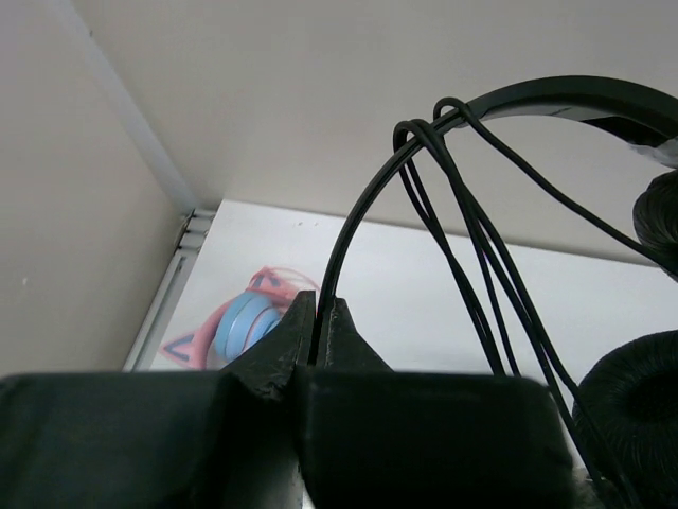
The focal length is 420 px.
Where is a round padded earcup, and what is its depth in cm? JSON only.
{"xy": [250, 315], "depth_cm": 47.5}
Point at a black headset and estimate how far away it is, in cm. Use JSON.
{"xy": [625, 439], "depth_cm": 14.3}
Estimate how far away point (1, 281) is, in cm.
37.6
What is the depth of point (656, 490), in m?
0.13
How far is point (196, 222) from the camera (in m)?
0.65
